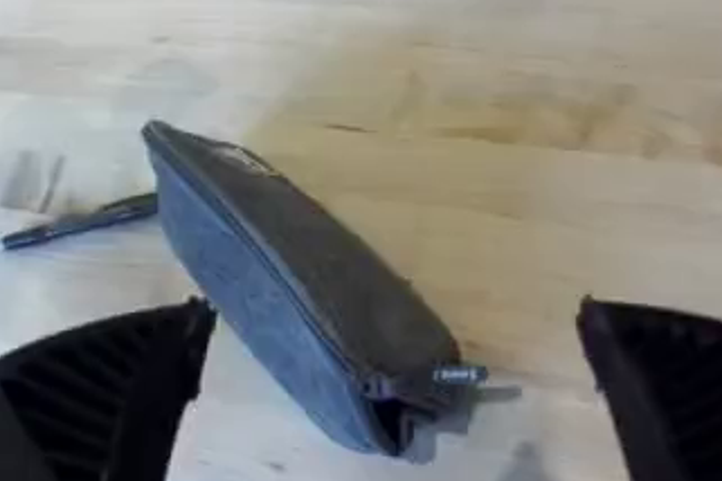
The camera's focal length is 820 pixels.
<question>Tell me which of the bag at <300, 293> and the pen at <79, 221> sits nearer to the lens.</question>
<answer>The bag.</answer>
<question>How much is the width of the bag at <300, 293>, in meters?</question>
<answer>0.09 m.</answer>
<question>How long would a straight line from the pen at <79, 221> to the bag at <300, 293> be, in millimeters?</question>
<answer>244 mm.</answer>
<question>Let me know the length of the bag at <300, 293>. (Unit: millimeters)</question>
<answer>231 mm.</answer>
